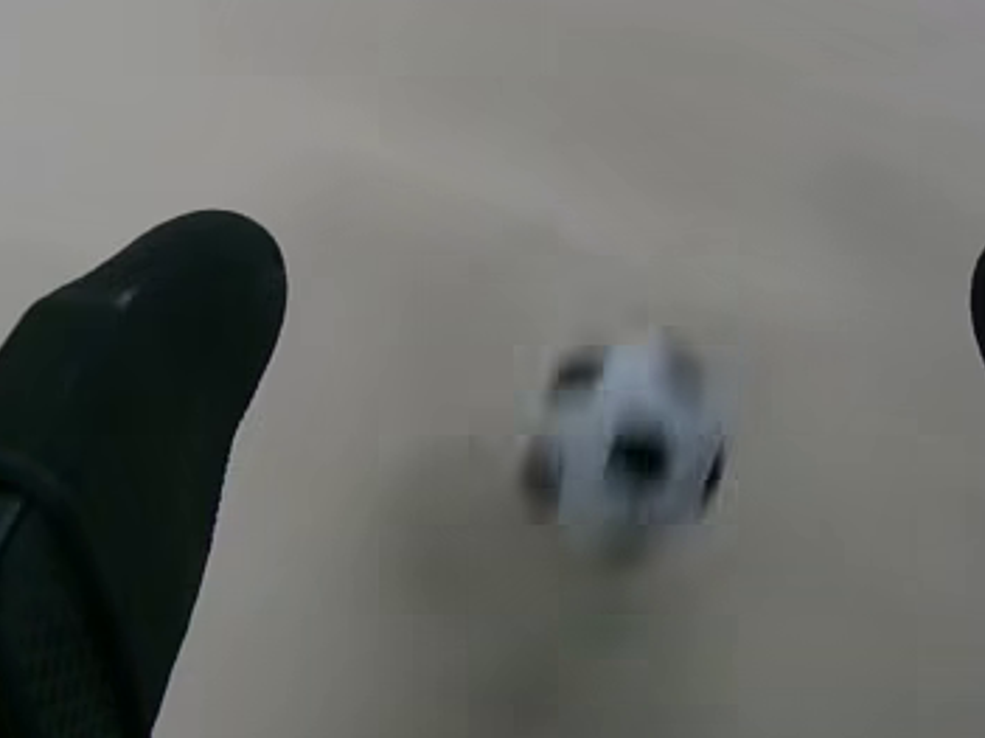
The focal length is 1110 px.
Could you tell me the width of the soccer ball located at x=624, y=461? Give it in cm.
2.1 centimeters
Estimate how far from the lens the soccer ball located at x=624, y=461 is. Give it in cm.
11.7 centimeters
